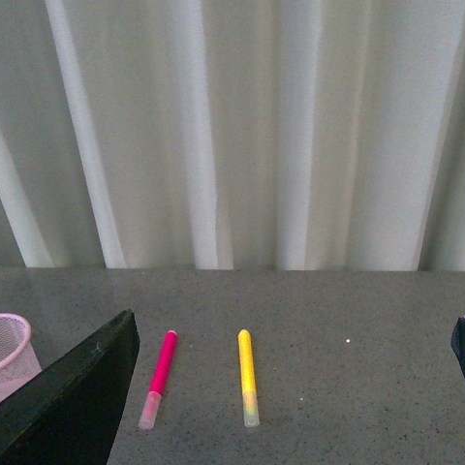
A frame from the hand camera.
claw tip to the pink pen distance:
381 mm
